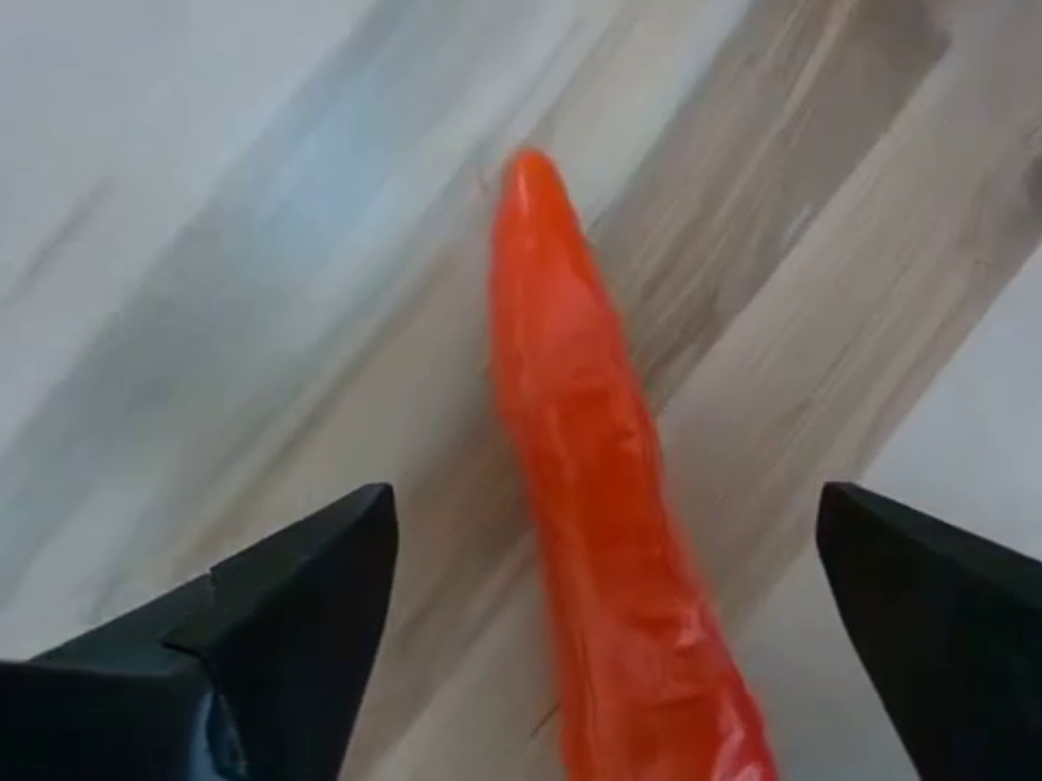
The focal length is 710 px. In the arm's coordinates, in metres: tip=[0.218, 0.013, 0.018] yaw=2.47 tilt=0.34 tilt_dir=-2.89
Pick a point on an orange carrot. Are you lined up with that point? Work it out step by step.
Orange carrot: pixel (600, 521)
Where the gripper would land: (591, 506)
Gap right in the image ≈ 0.002 m
Gap up in the image ≈ -0.002 m
Image right, in the arm's axes = (cos(yaw), sin(yaw)) = (cos(2.47), sin(2.47)) = (-0.783, 0.622)
Image up, in the arm's axes = (-sin(yaw), cos(yaw)) = (-0.622, -0.783)
Move = gap right * image right + gap up * image up = 0.002 * (-0.783, 0.622) + (-0.002) * (-0.622, -0.783) = (0.000, 0.003) m
New position = tip + move = (0.218, 0.013) + (0.000, 0.003) = (0.218, 0.016) m
Length of the move = sqrt(0.000^2 + 0.003^2) = 0.003 m
Lined up (within 0.02 m)? 0.003 < 0.02, so yes
